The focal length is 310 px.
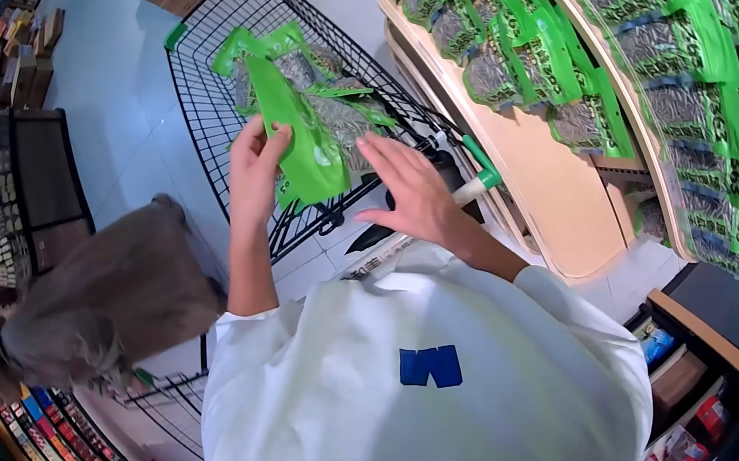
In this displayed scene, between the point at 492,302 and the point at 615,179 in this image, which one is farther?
the point at 615,179

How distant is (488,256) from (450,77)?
479 millimetres

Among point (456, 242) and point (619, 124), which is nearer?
point (456, 242)

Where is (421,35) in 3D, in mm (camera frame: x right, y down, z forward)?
(119, -463, 619)

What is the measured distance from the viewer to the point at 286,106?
297 millimetres

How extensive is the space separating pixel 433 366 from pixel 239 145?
27.4 centimetres

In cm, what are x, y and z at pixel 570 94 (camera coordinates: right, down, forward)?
(35.9, -24.0, 42.5)

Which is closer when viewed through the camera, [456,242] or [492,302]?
[492,302]

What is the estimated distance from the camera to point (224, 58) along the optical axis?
0.817 metres

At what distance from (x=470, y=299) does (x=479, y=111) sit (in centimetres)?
50.6

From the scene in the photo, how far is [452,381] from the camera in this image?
0.229 metres

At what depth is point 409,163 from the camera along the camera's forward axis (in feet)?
1.132

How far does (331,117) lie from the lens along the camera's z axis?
14.16 inches

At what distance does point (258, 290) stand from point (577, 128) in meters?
0.675

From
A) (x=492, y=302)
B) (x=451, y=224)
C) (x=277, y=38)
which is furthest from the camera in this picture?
(x=277, y=38)

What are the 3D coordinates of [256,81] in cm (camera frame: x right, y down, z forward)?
(-11.8, -15.0, 27.5)

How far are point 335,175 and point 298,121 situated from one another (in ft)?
0.232

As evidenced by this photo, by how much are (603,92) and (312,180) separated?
0.534 m

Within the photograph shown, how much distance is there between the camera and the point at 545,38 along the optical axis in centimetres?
41.3

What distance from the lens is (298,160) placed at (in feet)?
1.007

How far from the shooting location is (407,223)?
1.150ft

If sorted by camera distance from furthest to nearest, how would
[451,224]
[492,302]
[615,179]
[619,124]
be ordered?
[615,179]
[619,124]
[451,224]
[492,302]

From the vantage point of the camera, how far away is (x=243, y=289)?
1.112 feet
